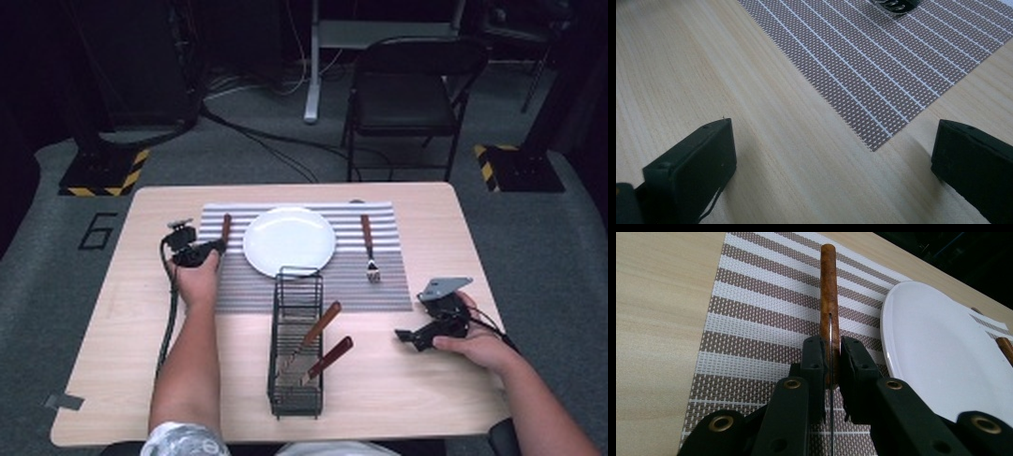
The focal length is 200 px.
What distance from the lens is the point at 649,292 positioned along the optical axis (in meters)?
0.096

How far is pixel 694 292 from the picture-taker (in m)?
0.107

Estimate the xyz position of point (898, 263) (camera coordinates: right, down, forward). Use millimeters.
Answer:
(109, -103, 258)

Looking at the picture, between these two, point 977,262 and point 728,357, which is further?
point 977,262

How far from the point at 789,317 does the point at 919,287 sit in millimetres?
151

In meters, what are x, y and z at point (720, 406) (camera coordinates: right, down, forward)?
(-0.041, 0.027, 0.088)

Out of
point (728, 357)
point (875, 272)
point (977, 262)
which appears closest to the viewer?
point (728, 357)

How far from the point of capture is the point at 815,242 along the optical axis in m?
0.185

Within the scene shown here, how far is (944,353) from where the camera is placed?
0.194 metres

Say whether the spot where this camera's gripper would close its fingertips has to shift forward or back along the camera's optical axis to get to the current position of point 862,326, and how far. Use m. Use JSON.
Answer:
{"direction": "forward", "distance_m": 0.048}

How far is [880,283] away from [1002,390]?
16.8 cm

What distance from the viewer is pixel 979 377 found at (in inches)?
8.10

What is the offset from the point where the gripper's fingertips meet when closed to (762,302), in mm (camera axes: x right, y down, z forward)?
(-42, -32, 12)

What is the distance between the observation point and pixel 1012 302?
1070mm

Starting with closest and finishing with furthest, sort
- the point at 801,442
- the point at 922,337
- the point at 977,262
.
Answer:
1. the point at 801,442
2. the point at 922,337
3. the point at 977,262

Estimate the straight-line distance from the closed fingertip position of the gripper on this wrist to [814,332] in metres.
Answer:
0.027

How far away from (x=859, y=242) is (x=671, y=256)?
7.42 inches

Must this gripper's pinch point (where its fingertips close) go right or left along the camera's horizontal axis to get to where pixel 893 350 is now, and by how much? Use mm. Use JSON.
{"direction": "right", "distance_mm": 44}

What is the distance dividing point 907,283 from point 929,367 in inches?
3.24

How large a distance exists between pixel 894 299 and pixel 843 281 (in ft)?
0.154

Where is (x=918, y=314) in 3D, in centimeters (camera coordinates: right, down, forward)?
(10.5, -2.9, 20.0)

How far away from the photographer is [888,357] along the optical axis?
0.131 m

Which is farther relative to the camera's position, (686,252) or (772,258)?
(772,258)

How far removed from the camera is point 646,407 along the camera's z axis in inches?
3.00

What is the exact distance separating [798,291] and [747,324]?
49 mm

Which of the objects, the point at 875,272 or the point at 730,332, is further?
the point at 875,272

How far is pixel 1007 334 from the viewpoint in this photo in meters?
0.333
